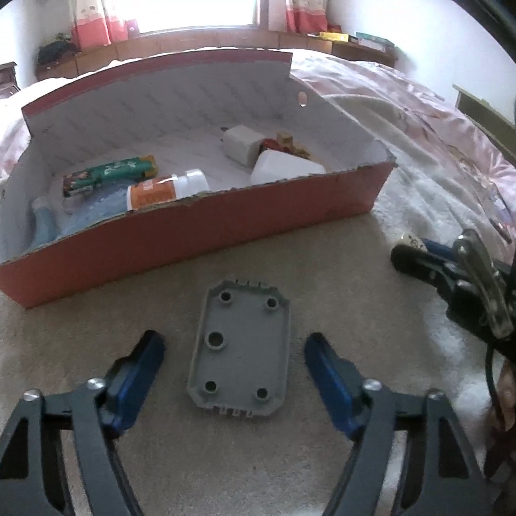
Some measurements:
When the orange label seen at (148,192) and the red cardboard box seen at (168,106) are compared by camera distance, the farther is the red cardboard box.
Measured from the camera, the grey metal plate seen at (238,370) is 10 centimetres away.
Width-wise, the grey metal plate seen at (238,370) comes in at 4 centimetres.
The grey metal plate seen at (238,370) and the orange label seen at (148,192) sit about 10 centimetres from each other.
